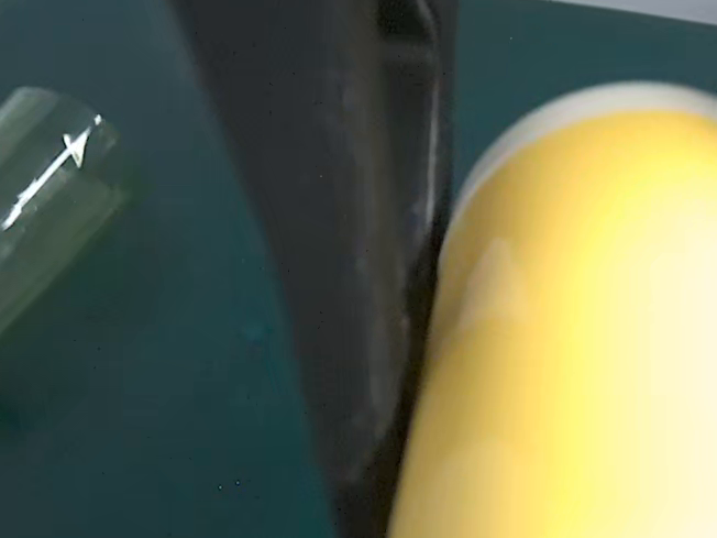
- What's the length of the vector from the spot at pixel (73, 238) to the spot at pixel (80, 294), in centimeters? No need to be exact.
- 3 centimeters
- Verify: the spot at pixel (308, 357) has smaller depth from the camera than the spot at pixel (73, 238).
- Yes
- From the camera, how far is the spot at pixel (145, 274), in centimeters? No need to be exact.
- 52 centimeters
- Estimate how far the spot at pixel (24, 294) lies from the spot at pixel (202, 448) in the physical scene. Use centimeters. No need to be exact.
- 14 centimeters
- Guess how far the spot at pixel (80, 294) is from the lens. Use centimeters. No need to be exact.
- 51 centimeters
